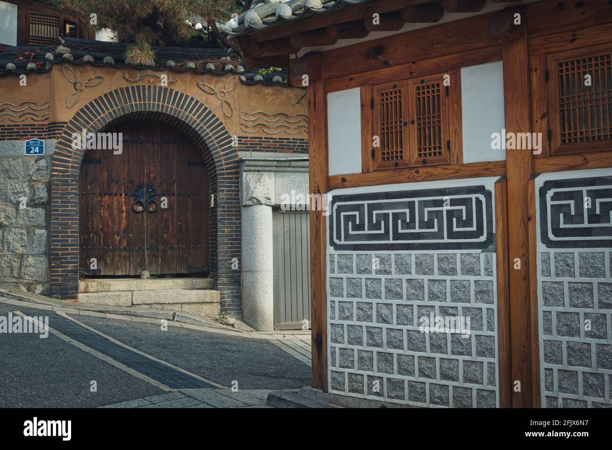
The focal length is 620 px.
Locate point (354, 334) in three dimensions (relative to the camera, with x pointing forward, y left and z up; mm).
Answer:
(5465, -427, -963)

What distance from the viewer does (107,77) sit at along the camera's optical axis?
36.7 feet

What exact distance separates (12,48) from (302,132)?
5.99 meters

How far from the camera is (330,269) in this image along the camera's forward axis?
222 inches

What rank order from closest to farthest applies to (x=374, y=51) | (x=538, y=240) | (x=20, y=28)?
1. (x=538, y=240)
2. (x=374, y=51)
3. (x=20, y=28)

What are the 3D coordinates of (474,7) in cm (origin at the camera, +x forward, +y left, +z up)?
(473, -127, 165)

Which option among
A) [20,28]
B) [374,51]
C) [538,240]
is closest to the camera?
[538,240]

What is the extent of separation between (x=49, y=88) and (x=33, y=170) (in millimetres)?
1483

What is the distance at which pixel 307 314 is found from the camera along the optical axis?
11.9 m

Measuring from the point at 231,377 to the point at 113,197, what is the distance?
574 cm

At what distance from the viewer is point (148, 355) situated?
7.82 m

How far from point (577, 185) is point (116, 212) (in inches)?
362

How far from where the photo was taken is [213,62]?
1170 cm

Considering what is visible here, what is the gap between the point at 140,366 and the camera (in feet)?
23.3

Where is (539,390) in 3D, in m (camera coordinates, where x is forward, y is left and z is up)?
(4.54, -1.70, -1.21)

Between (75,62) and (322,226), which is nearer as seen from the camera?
(322,226)

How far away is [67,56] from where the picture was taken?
1080 centimetres

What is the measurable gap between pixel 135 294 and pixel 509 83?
8.18 meters

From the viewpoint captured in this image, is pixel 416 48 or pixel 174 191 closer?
pixel 416 48

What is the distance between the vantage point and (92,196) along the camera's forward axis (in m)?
11.6

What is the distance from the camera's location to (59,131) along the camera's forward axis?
429 inches

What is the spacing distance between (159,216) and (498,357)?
27.8 feet
